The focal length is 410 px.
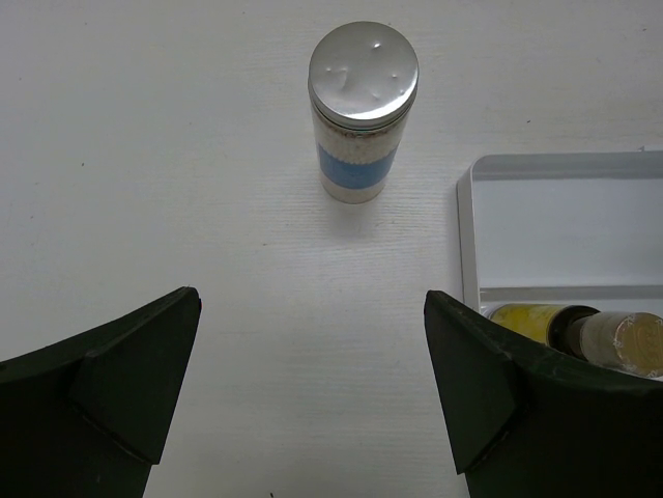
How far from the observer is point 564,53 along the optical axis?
1.194ft

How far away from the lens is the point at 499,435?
3.35 inches

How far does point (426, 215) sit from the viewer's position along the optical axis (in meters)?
0.346

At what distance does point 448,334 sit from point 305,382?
0.749ft

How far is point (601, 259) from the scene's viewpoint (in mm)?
328

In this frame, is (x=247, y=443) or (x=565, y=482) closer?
(x=565, y=482)

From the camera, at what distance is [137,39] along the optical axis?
1.266 ft

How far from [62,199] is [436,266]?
1.102 ft

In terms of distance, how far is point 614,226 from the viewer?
332mm

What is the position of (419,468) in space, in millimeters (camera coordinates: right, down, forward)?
(74, 167, 314)

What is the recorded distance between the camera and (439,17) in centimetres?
37.5

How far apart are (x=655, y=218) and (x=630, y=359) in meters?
0.226

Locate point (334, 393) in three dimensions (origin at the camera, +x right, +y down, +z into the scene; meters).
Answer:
(0.008, 0.113, 0.326)

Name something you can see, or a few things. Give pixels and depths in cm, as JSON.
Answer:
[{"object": "yellow bottle", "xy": [540, 323], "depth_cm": 23.7}]

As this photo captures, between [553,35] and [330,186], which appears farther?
[553,35]

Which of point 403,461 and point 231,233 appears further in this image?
point 231,233

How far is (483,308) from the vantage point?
32.6cm

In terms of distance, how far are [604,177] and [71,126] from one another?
0.476m
